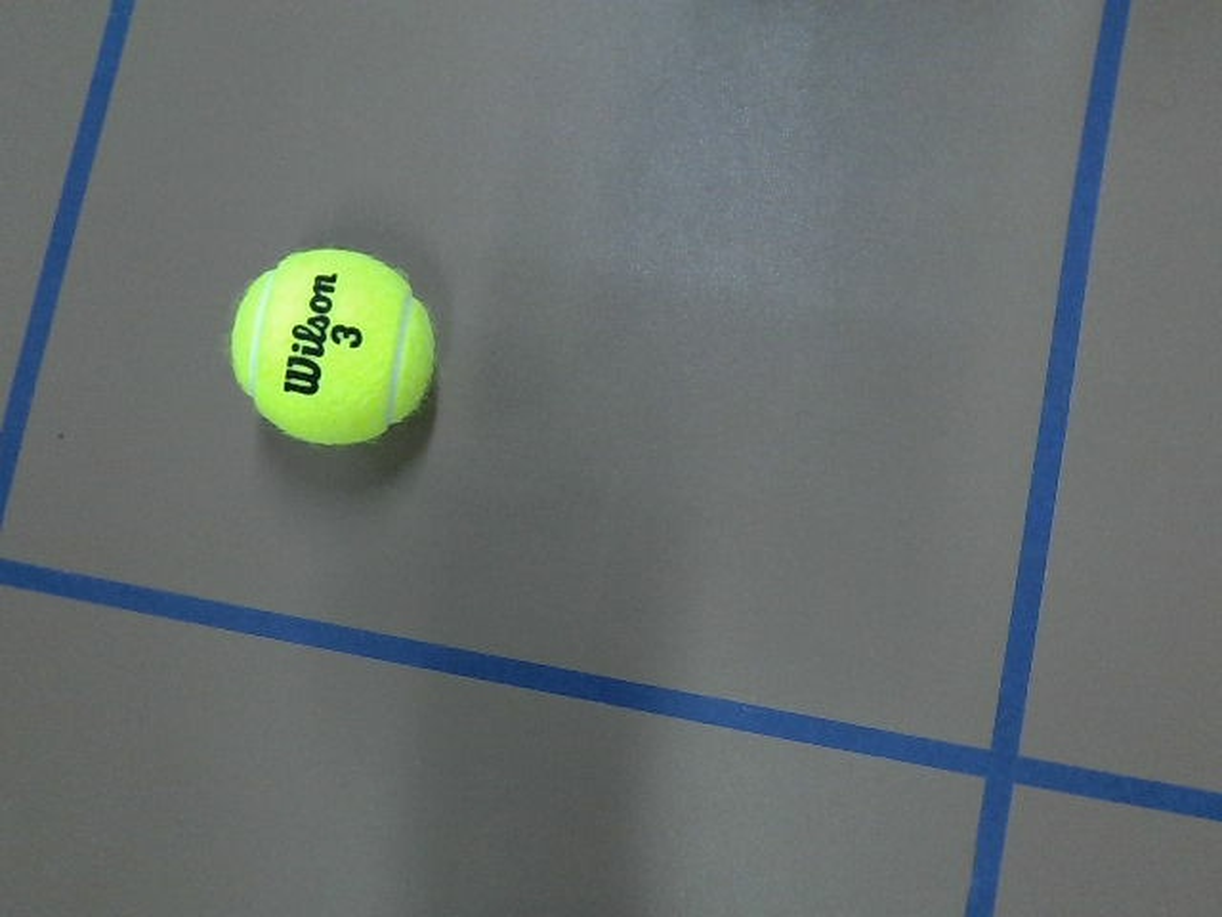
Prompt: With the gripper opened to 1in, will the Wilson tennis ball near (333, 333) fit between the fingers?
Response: No

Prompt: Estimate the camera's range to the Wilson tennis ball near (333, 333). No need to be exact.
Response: The Wilson tennis ball near (333, 333) sits about 29cm away.

